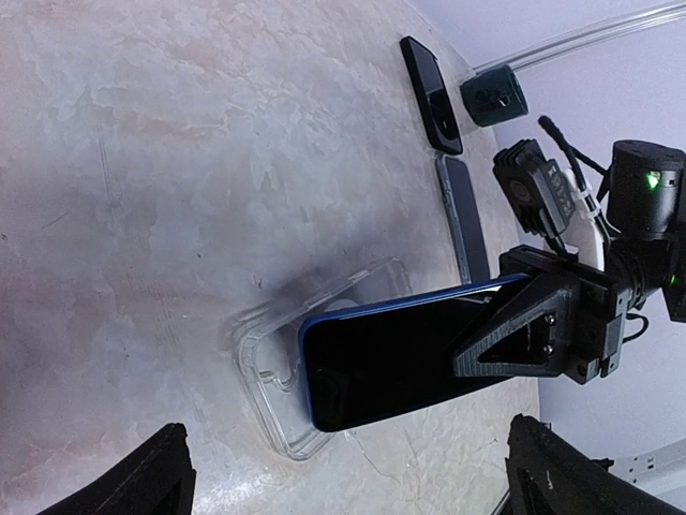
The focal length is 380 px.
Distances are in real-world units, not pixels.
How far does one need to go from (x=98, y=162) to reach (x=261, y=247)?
0.310 feet

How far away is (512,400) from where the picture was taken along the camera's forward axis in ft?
1.517

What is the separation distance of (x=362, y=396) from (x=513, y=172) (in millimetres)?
145

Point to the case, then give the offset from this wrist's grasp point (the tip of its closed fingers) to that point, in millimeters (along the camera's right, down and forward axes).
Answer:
(265,370), offset (-41, 6, 90)

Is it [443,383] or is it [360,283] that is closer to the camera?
[443,383]

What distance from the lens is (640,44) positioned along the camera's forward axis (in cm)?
49.7

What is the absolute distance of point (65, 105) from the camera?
0.126 m

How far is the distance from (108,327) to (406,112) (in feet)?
1.114

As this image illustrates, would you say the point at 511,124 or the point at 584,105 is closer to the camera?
the point at 584,105

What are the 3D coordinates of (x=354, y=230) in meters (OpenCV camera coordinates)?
(0.007, -0.019, 0.263)

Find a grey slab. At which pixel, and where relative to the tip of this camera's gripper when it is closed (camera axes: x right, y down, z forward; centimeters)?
[463,215], offset (12.8, -9.7, 30.1)

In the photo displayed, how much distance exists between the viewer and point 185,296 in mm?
160

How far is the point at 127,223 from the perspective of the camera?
144 millimetres

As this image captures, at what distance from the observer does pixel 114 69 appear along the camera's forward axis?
0.475 feet

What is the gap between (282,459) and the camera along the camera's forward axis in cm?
17.9

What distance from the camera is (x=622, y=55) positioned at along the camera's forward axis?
0.528 m

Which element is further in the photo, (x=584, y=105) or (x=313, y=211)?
(x=584, y=105)

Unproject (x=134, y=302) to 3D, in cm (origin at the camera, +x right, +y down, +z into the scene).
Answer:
(-8.7, 1.8, 14.1)

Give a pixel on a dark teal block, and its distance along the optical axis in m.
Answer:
[495, 94], 0.499 m

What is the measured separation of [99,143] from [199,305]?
87mm

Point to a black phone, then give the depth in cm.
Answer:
(431, 91), 40.5 cm
